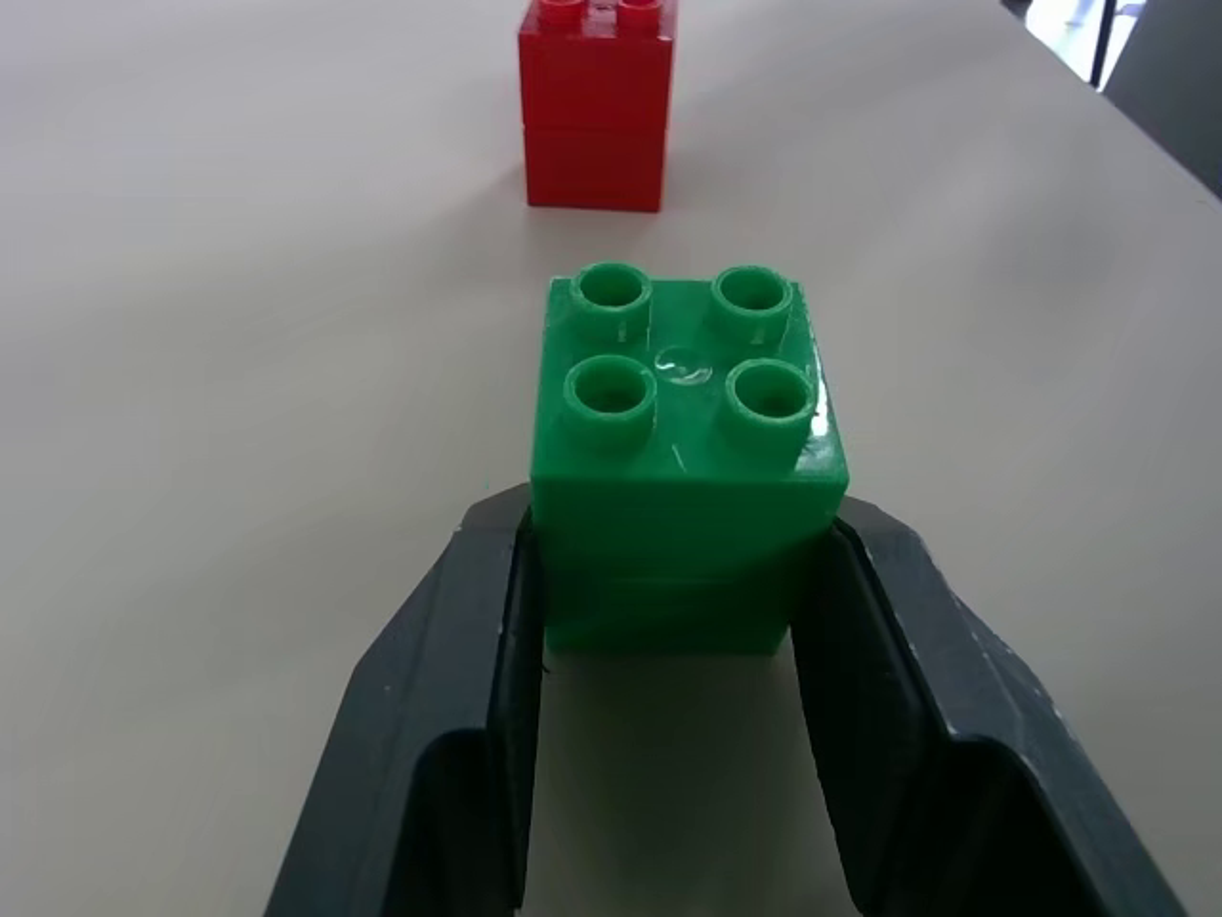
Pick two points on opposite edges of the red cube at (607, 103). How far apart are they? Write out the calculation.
Physical size ≈ 3.4 cm
Edge pixels: (520, 99), (669, 107)
Size in the image = sqrt((669 - 520)^2 + (107 - 99)^2) = 149 px
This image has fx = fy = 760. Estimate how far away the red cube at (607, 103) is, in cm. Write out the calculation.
Distance = focal length * physical size / size in the image = 760 * 3.4 / 149 = 17.3 cm
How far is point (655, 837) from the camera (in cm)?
8.4
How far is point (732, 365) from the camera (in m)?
0.087
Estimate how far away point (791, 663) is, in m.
0.094
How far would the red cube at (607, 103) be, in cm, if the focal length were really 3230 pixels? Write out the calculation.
Distance = focal length * physical size / size in the image = 3230 * 3.4 / 149 = 73.7 cm
